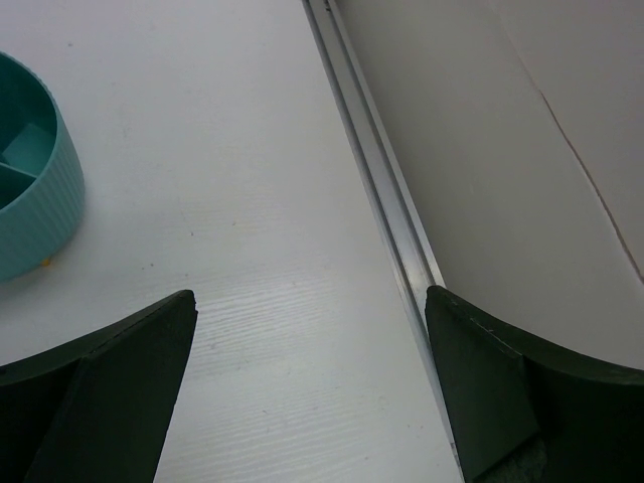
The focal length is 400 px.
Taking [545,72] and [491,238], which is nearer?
[545,72]

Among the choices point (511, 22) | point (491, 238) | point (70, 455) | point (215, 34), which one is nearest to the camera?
point (70, 455)

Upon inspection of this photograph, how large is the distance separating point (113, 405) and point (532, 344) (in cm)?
9.6

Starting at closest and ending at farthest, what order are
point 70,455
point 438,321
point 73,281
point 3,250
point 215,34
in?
point 70,455 → point 438,321 → point 3,250 → point 73,281 → point 215,34

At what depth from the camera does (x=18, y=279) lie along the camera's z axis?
288 mm

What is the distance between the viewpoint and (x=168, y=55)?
41.3cm

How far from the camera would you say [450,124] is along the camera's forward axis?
41.7cm

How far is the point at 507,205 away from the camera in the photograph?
0.361 meters

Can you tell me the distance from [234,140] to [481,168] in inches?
9.59

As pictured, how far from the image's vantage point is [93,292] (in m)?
0.299

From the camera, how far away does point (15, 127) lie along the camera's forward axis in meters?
0.297

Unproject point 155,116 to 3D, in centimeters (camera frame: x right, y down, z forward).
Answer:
(-16.2, -12.3, 37.8)

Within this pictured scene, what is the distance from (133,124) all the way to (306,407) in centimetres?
29.6

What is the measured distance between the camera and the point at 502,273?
374mm

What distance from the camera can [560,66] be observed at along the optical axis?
29.9cm

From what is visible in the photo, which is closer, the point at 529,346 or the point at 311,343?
the point at 529,346

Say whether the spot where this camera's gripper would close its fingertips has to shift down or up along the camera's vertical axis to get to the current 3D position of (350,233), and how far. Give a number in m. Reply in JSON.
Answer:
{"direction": "up", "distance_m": 0.029}

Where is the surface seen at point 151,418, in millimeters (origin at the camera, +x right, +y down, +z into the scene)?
(-48, 48, 109)

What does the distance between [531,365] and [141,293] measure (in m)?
0.297

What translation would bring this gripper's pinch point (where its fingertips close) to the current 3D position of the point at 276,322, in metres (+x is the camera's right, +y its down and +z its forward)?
(-0.035, 0.046, 0.182)

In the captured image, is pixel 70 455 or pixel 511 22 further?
pixel 511 22

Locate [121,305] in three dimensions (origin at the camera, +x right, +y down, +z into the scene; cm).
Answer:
(-15.5, 4.6, 30.1)

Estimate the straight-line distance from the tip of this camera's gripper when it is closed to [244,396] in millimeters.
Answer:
188

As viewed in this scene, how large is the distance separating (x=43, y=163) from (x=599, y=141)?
413mm

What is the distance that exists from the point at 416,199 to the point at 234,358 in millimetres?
267

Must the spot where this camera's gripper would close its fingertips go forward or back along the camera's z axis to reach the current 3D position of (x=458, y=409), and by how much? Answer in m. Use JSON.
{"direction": "back", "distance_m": 0.035}

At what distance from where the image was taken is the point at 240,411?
296 mm
